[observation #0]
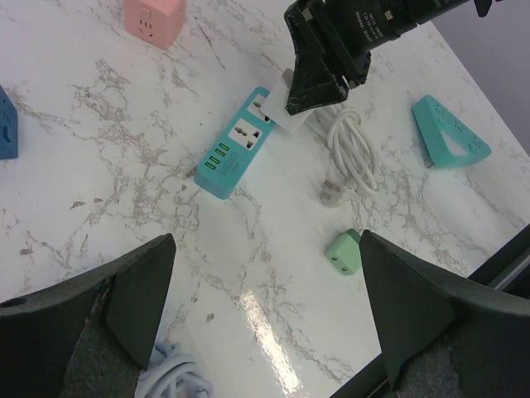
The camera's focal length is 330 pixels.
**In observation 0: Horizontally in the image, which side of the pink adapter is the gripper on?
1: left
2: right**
2

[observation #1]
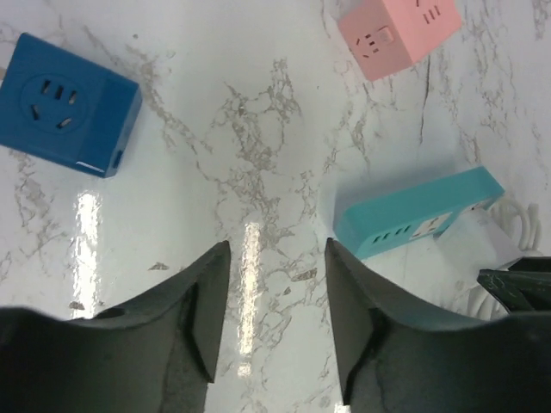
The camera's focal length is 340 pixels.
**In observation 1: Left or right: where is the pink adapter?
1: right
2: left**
1

